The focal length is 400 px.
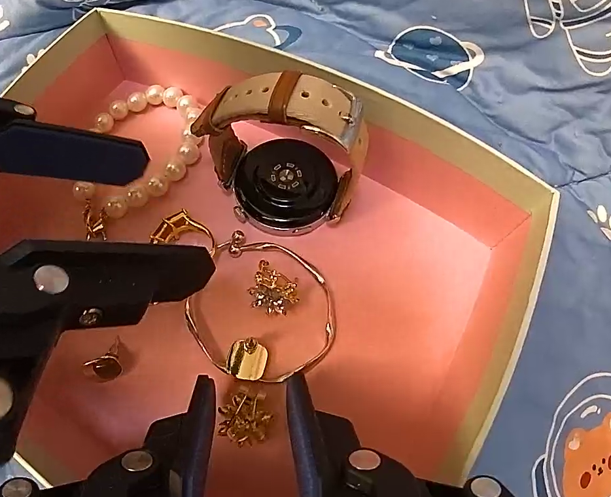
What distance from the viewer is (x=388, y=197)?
16.0cm

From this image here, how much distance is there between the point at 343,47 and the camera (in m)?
0.190

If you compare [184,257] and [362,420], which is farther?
[362,420]

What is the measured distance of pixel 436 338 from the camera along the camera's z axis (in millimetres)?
140

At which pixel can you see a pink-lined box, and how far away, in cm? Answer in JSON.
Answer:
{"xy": [481, 259], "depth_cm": 15.2}

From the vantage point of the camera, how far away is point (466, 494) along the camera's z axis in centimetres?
6.4

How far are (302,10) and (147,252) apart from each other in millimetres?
183

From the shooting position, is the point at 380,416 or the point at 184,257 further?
the point at 380,416

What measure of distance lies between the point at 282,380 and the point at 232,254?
49 millimetres

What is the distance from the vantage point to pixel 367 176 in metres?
0.162

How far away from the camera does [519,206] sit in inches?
4.98

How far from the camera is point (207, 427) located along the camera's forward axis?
0.092 m

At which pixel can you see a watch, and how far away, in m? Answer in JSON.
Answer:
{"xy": [292, 181], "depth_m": 0.148}

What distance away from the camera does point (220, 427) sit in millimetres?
124

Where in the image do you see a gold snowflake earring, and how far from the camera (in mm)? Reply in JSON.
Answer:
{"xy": [246, 419], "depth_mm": 125}

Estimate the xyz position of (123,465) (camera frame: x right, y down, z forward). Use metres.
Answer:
(-0.036, 0.044, 0.067)

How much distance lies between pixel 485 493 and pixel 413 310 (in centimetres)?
8.4

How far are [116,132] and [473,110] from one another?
0.172 m

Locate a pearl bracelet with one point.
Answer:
[148, 186]

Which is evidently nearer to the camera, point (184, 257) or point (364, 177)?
point (184, 257)

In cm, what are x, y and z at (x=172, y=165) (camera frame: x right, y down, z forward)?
(-5.2, -3.4, 15.2)

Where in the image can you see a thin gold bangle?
(318, 286)
